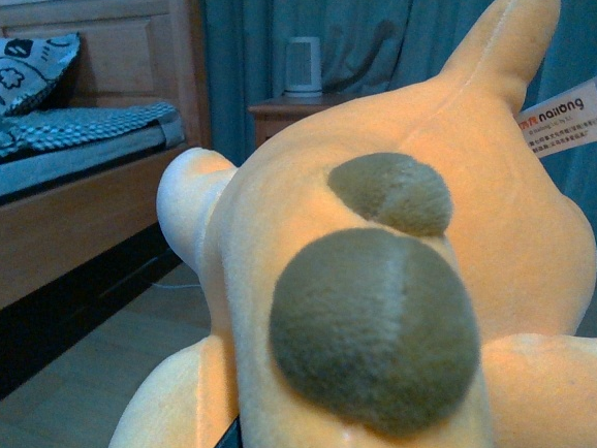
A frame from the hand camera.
the surface at (505, 2) compared to the surface at (532, 402), nearer:
the surface at (532, 402)
camera proximity the surface at (355, 223) vs the surface at (527, 352):
the surface at (355, 223)
distance from camera to the surface at (555, 321):
11.8 cm
depth of the surface at (396, 94):
13.5 cm
viewer distance to the surface at (538, 418):
9.6 cm
